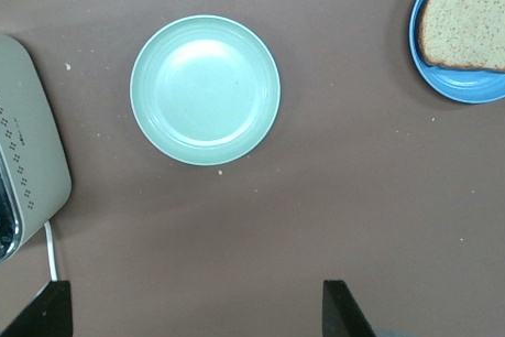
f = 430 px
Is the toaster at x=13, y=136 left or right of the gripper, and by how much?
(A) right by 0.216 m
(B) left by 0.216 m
(B)
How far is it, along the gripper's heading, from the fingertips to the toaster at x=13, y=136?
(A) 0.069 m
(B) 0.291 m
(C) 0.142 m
(B)
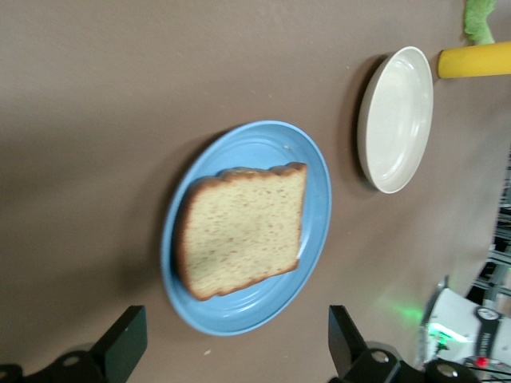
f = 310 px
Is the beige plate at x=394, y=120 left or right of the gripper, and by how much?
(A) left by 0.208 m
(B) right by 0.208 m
(B)
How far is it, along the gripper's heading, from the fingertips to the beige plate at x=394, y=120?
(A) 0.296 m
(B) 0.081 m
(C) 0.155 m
(A)
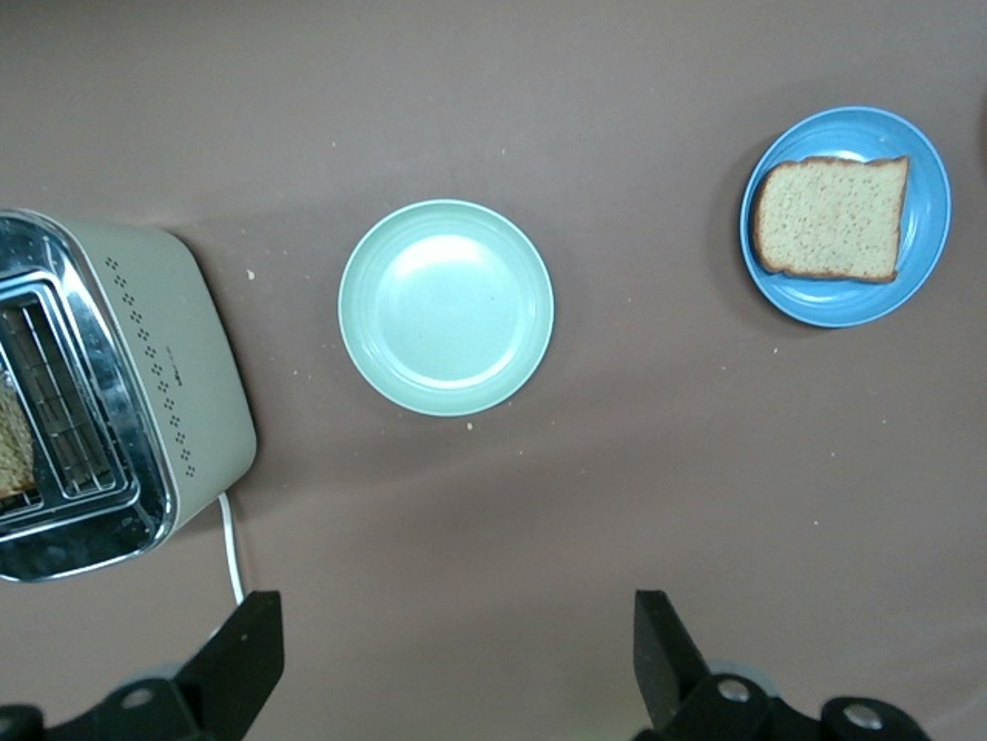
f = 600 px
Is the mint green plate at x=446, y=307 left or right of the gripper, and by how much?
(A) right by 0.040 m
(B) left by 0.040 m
(B)
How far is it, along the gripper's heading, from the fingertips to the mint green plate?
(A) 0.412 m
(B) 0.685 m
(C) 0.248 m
(A)
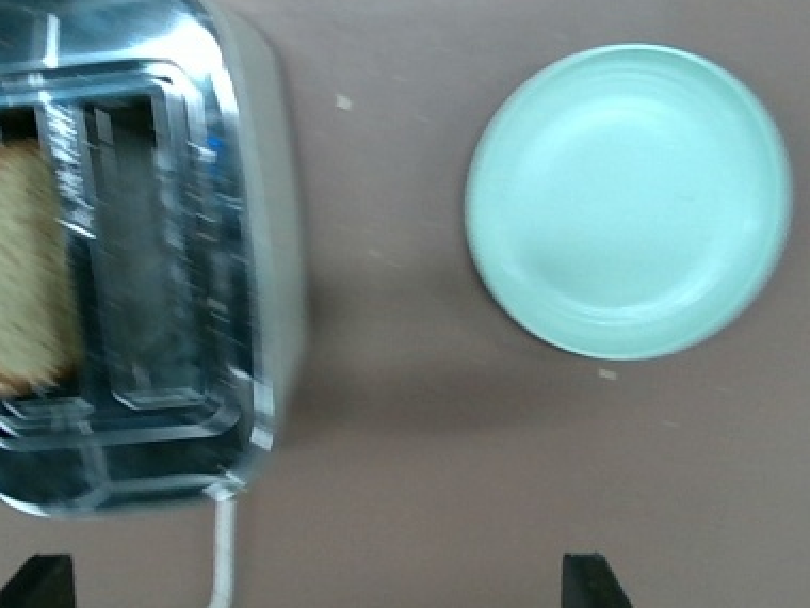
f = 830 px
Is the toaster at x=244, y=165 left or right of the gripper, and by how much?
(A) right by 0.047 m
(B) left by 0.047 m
(B)
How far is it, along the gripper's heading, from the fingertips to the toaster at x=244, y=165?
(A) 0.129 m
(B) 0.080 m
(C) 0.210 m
(C)
